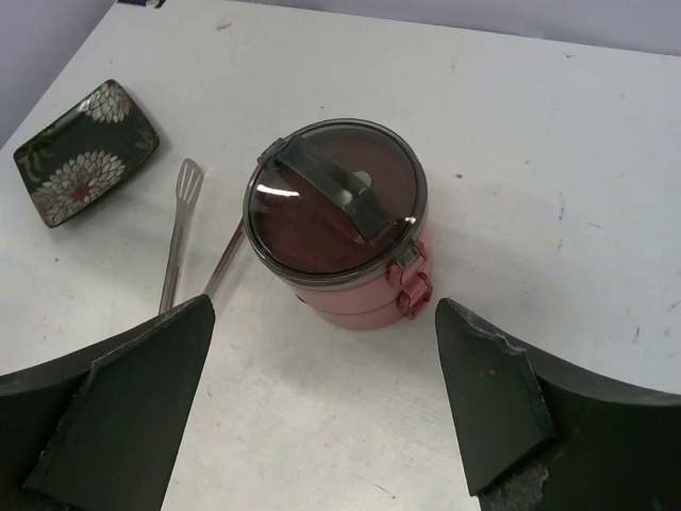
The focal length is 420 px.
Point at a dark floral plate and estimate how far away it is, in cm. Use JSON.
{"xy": [102, 138], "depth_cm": 61.1}
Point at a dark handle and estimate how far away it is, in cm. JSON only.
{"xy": [342, 186], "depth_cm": 28.4}
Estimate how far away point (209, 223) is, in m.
0.521
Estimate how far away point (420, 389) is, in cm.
39.1
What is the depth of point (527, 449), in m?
0.080
